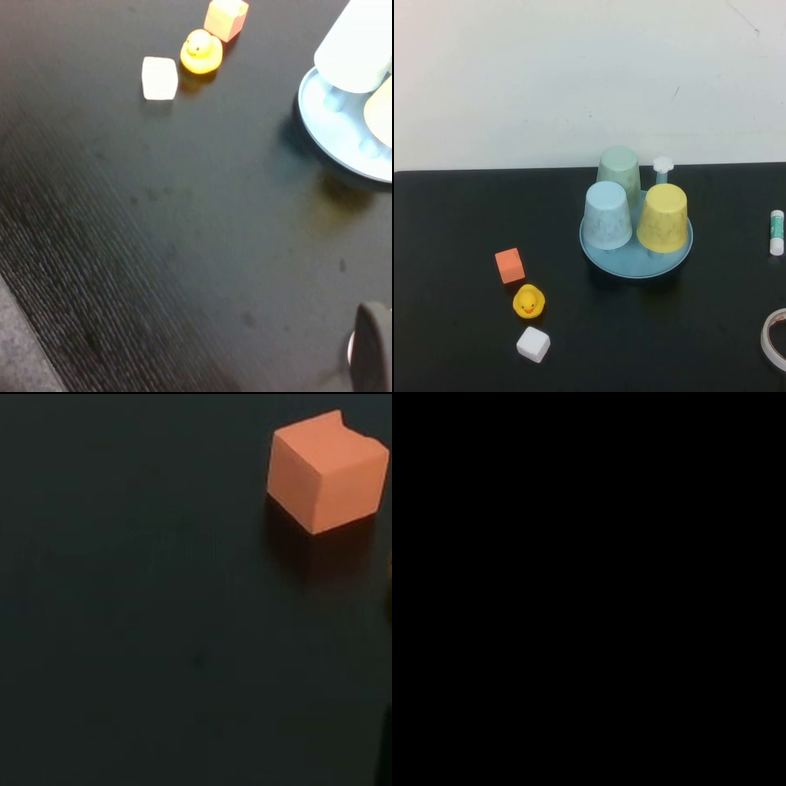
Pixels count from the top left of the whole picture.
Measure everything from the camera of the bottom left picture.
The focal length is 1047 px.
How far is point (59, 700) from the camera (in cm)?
42.6
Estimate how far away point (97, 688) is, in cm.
43.1
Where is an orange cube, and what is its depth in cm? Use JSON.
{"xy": [328, 474], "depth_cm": 48.6}
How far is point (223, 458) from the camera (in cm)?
54.4
